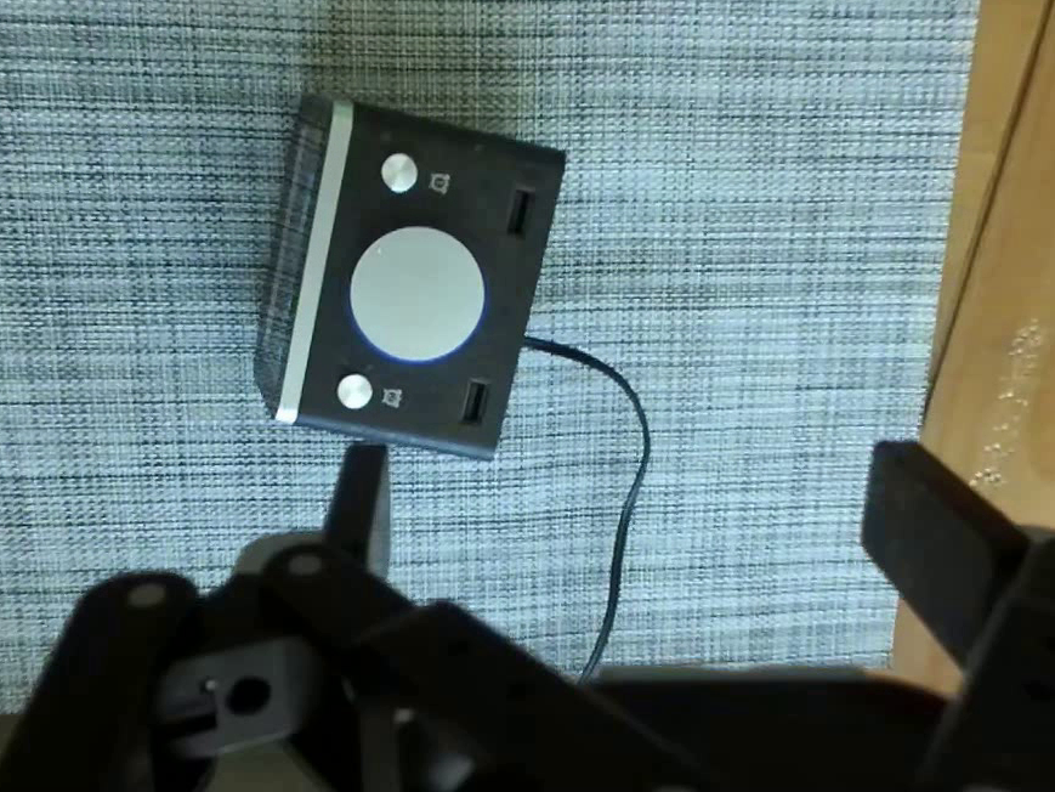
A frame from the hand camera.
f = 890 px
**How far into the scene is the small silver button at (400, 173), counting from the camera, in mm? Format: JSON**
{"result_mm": 256}

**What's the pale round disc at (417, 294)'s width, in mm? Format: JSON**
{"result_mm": 40}

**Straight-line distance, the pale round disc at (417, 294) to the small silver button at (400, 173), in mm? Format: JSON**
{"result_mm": 35}

